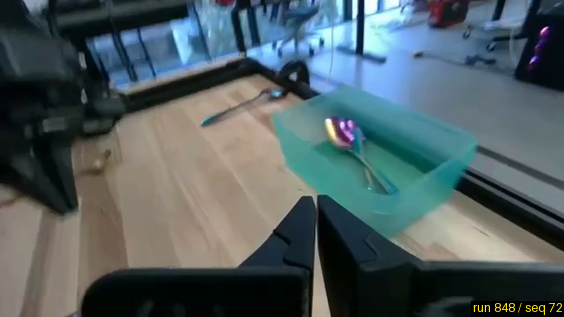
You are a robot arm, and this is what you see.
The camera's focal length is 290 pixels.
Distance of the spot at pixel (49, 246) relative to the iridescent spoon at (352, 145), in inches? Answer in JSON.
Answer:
{"answer_in": 14.3}
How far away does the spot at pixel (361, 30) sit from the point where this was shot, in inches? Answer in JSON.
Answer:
{"answer_in": 125.4}
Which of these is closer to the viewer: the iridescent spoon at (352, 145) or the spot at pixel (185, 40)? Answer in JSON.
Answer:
{"answer": "iridescent spoon at (352, 145)"}
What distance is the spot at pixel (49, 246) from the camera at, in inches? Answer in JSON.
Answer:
{"answer_in": 12.0}
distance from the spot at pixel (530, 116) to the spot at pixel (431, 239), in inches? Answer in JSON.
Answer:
{"answer_in": 88.4}
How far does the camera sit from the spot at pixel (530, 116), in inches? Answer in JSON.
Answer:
{"answer_in": 74.6}
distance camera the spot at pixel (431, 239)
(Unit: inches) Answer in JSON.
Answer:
{"answer_in": 10.1}
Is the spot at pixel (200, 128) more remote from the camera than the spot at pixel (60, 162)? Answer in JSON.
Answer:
{"answer": true}
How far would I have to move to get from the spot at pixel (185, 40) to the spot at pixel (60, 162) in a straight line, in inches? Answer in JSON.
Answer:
{"answer_in": 136.5}
